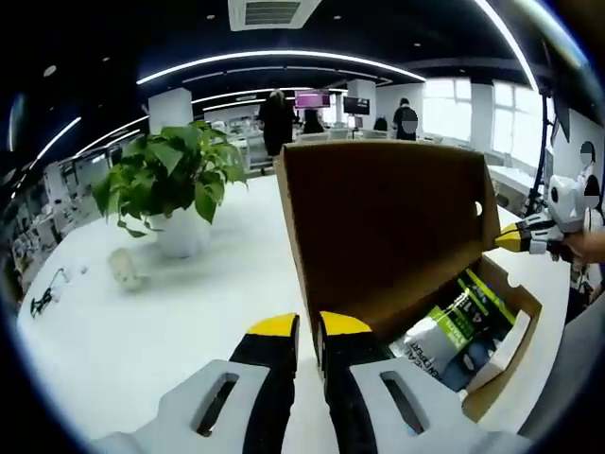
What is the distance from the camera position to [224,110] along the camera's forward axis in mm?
5156

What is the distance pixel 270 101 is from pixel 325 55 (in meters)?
2.339

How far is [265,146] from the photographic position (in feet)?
8.733

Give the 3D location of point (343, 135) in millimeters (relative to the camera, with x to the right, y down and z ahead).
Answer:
(493, -1285, 2669)

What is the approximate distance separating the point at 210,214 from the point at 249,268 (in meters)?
0.133

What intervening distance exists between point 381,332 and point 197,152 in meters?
0.410

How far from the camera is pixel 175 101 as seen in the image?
3587 mm

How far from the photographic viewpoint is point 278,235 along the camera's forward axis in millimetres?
481

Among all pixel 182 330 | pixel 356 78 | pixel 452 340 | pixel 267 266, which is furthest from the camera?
pixel 356 78

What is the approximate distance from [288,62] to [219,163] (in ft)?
17.253

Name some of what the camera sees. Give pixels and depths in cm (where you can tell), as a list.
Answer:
- white table [142, 322]
- open brown shoe box [515, 344]
- white pot [183, 235]: 37.7 cm

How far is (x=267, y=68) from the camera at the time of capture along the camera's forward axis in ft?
12.979

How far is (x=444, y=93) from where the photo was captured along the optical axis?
353.5 cm

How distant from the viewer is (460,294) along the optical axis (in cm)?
19.5

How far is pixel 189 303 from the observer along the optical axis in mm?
290

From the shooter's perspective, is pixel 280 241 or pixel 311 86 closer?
pixel 280 241

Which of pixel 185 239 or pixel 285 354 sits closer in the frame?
pixel 285 354

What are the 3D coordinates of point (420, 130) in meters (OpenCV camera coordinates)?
(3.125, -2.642, 4.576)
